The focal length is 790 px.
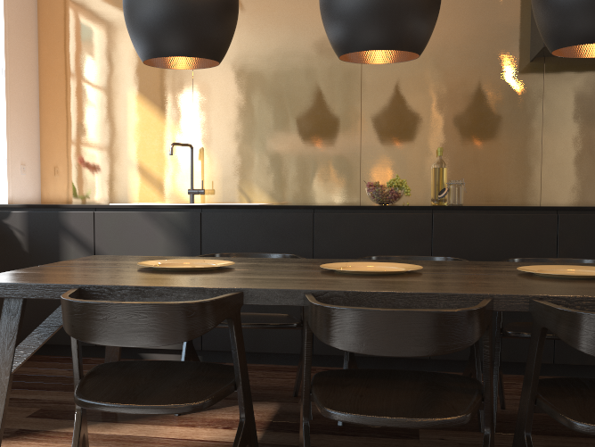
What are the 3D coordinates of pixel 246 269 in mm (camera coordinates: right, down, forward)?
(-184, 163, 2817)

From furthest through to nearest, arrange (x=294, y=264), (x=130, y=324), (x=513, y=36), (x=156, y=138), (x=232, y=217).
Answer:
(x=156, y=138) > (x=513, y=36) > (x=232, y=217) > (x=294, y=264) > (x=130, y=324)

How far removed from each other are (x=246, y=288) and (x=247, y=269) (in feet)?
1.84

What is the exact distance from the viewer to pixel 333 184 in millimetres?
4962

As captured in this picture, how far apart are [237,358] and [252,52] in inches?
124

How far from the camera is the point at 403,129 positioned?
489 cm

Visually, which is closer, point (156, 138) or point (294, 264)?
point (294, 264)

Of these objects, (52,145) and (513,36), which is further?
(52,145)

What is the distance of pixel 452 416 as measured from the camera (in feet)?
6.48

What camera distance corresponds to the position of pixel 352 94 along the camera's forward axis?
492cm

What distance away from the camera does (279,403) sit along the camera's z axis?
11.6ft

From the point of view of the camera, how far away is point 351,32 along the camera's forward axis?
8.50ft

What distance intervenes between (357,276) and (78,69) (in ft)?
10.7

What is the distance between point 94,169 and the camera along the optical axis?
5.17 metres

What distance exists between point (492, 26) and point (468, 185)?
37.3 inches

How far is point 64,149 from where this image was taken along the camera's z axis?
5.20 metres

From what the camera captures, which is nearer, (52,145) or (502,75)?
(502,75)

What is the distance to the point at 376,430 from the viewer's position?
10.4 ft

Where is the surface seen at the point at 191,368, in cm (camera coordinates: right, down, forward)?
(-33, 45, 240)

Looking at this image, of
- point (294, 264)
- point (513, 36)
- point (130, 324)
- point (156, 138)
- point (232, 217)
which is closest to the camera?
point (130, 324)

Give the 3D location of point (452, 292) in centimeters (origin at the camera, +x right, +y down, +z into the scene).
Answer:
(42, 19, 217)

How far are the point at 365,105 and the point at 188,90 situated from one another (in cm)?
114

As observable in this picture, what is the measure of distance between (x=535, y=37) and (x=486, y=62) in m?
0.33
